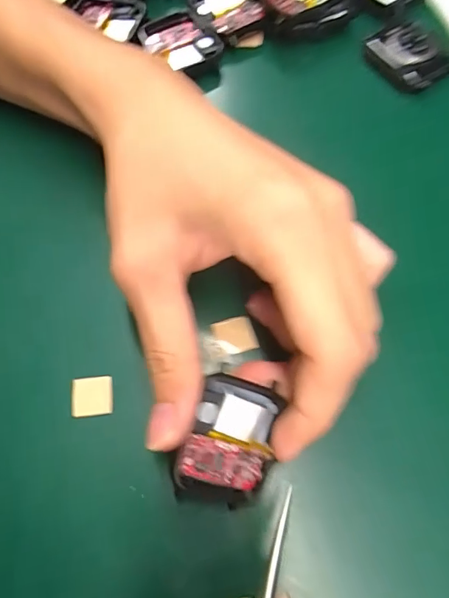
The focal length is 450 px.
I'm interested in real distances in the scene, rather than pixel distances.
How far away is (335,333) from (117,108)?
4.79 inches

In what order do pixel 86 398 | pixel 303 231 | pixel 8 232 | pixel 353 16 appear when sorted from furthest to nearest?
pixel 353 16 → pixel 8 232 → pixel 86 398 → pixel 303 231

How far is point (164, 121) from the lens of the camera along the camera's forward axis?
0.169 meters

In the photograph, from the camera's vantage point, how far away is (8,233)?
8.52 inches

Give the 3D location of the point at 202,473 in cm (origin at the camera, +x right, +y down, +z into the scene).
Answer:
(-0.8, 6.3, 16.2)

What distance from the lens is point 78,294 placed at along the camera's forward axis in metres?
0.202

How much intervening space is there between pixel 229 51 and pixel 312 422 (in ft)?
0.701

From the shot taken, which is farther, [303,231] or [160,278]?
[160,278]

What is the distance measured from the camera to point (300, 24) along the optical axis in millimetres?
252

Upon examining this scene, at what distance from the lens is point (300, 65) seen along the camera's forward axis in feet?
0.882

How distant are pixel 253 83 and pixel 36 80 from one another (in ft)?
0.438

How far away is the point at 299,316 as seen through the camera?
0.139m

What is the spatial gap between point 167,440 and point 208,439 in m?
0.018

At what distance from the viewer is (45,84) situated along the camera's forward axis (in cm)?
19.1

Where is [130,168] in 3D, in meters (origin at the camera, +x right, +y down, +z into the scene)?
(-0.036, -0.049, 0.167)

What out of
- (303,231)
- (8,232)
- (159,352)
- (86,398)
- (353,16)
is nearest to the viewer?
(303,231)

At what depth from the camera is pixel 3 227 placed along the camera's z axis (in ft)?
0.716

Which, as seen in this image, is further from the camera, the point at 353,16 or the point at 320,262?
the point at 353,16

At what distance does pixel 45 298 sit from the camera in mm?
203

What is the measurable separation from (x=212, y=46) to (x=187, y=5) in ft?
0.119

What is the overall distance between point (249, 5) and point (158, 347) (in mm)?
218

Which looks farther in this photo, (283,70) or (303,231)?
(283,70)

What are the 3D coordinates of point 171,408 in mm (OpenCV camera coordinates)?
(-18, 38, 152)
